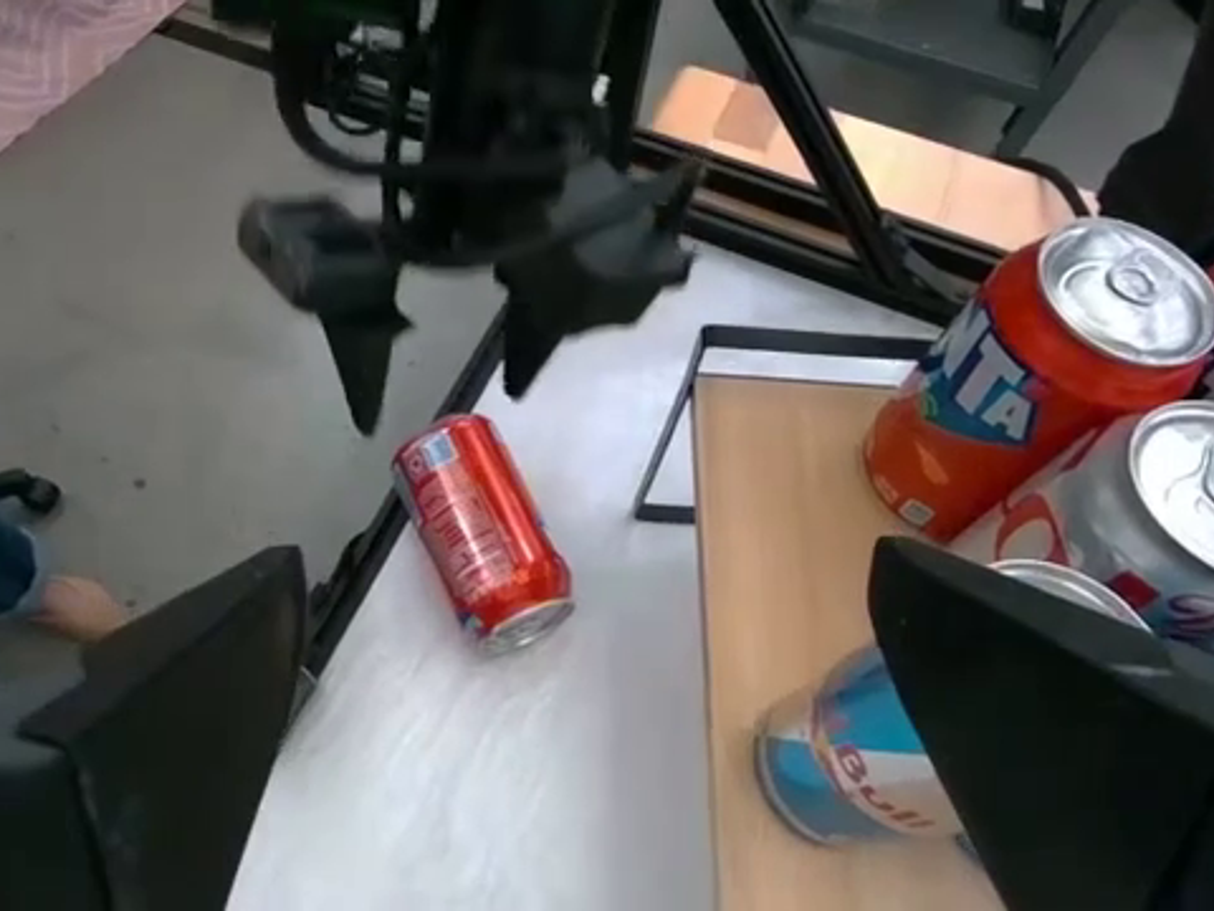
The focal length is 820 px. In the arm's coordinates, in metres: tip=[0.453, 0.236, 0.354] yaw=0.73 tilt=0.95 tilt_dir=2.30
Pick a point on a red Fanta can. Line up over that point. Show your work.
Red Fanta can: at (479, 530)
Spot straight below the gripper: (526, 881)
Error right in the picture ≈ -0.024 m
Error up in the picture ≈ 0.153 m
Picture right, in the arm's axes = (cos(yaw), sin(yaw)) = (cos(0.73), sin(0.73)) = (0.745, 0.667)
Picture up, in the arm's axes = (-sin(yaw), cos(yaw)) = (-0.667, 0.745)
Move = error right * picture right + error up * picture up = -0.024 * (0.745, 0.667) + 0.153 * (-0.667, 0.745) = (-0.120, 0.098) m
New position = tip + move = (0.453, 0.236) + (-0.120, 0.098) = (0.333, 0.334) m
Distance to move = sqrt((-0.120)^2 + 0.098^2) = 0.155 m
Already lined up (within 0.02 m)? 0.155 >= 0.02, so no
